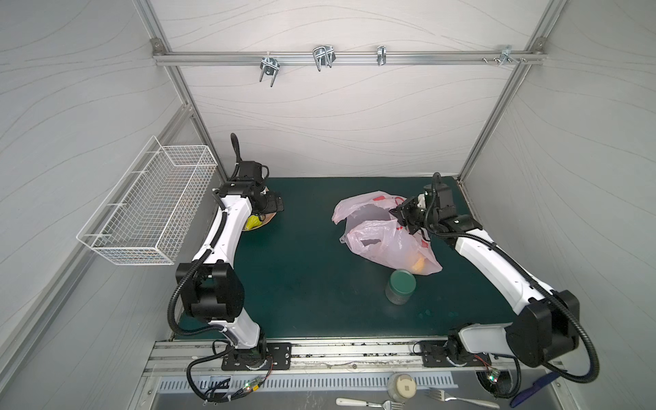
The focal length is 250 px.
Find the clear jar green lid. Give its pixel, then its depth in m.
(398, 291), 0.777 m
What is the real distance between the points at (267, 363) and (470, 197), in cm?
111.8
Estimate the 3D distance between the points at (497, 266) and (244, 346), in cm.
60.4
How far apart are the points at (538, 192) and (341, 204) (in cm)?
66.2
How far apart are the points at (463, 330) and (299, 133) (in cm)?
90.7
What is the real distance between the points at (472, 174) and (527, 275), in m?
0.87
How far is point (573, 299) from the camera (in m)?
0.42
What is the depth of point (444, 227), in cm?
59.5
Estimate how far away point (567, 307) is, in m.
0.41
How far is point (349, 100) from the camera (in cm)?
96.1
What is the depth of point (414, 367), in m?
0.74
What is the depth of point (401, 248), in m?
0.79
